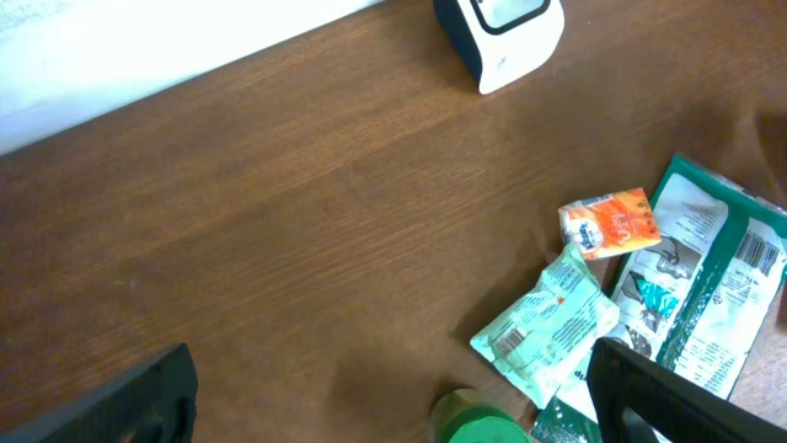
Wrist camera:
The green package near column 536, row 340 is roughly 6.6 cm across.
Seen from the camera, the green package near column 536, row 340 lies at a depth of 34.0 cm.
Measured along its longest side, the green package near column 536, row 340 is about 11.2 cm.
